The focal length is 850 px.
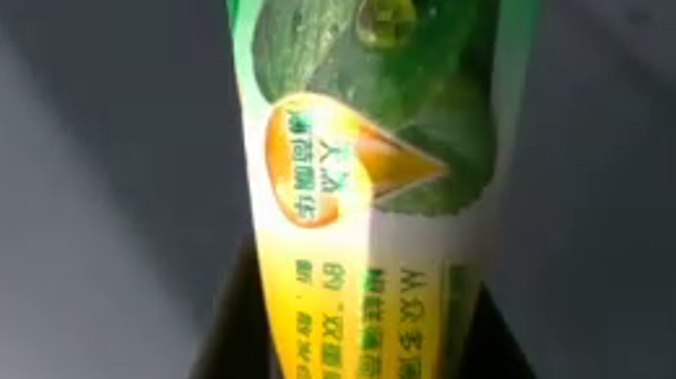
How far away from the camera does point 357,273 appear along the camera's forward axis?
0.231 ft

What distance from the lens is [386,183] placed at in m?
0.068

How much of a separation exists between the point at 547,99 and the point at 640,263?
2.23 inches

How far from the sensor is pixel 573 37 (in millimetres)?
276

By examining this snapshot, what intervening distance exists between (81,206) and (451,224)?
202 mm

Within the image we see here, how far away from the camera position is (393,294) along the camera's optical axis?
0.233ft

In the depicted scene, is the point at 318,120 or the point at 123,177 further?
the point at 123,177

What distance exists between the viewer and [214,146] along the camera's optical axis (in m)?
0.263

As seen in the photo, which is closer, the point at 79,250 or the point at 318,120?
the point at 318,120

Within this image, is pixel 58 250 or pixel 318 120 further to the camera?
pixel 58 250

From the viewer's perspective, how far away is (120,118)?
0.269 meters

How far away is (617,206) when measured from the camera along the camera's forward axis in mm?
249

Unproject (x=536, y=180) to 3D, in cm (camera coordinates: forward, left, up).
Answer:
(25.3, -5.6, 0.2)

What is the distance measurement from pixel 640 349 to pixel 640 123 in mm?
70

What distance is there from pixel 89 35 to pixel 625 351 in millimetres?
192

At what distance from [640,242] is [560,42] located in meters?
0.069

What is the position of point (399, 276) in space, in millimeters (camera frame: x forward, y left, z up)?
(71, -5, -7)

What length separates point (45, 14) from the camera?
0.290 metres

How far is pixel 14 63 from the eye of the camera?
0.280m

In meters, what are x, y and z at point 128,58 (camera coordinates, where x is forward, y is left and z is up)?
(0.280, 0.069, 0.042)

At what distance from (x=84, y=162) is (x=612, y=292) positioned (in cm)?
15.8
